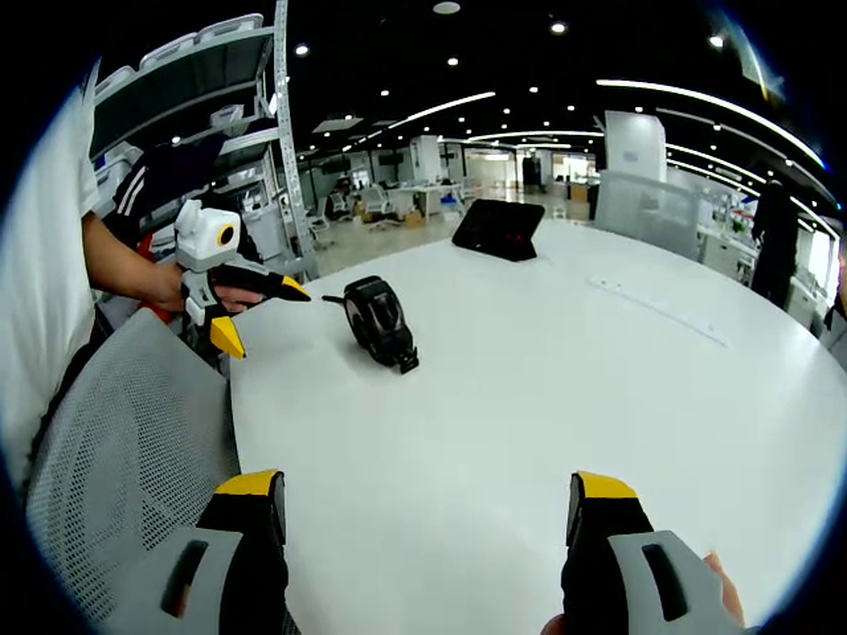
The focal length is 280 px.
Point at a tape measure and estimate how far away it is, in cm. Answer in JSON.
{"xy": [380, 318], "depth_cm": 27.8}
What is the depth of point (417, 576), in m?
0.12
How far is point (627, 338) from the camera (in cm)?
29.5
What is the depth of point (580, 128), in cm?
373.7
